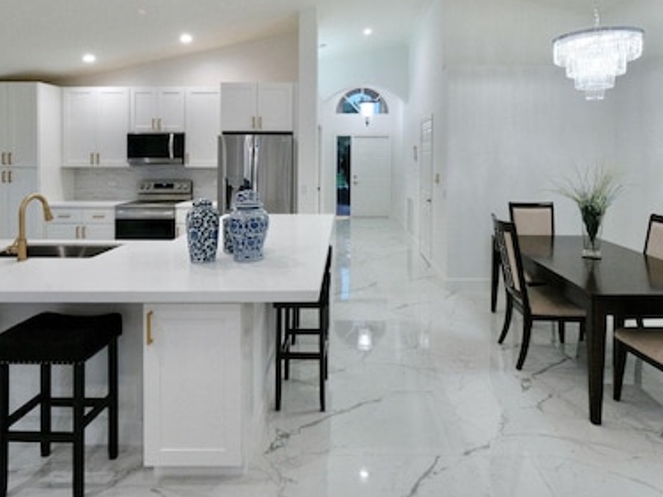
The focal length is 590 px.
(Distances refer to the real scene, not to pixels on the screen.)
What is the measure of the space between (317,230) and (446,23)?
3312 mm

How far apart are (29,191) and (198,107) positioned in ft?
6.35

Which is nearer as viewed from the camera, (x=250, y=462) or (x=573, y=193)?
(x=250, y=462)

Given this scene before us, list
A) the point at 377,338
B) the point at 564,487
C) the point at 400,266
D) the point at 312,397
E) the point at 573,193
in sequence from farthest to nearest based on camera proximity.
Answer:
the point at 400,266 > the point at 573,193 > the point at 377,338 > the point at 312,397 > the point at 564,487

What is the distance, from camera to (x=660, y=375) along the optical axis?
360cm

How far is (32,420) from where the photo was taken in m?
2.76

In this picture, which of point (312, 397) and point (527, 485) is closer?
point (527, 485)

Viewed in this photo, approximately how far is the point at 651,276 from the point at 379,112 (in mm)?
10273

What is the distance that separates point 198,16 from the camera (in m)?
5.63

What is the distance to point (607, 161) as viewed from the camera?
19.0 ft

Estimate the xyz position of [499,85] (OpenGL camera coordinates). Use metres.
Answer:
(1.71, 1.65, -5.89)

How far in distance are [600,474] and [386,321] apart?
2538 mm

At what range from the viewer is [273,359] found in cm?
345

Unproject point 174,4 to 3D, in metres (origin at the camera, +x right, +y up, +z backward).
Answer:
(-1.36, 2.13, -5.17)

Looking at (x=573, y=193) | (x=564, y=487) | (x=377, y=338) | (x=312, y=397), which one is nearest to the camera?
(x=564, y=487)

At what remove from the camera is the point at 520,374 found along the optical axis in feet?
12.0

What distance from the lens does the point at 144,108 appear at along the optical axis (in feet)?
21.6

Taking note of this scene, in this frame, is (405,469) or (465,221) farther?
(465,221)

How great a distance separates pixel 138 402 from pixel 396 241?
23.9 feet

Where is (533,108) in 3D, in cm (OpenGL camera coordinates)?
(205, 142, -589)

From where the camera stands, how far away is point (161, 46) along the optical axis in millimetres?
6386

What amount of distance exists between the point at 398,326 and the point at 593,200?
1.75 meters

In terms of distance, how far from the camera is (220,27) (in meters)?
6.12
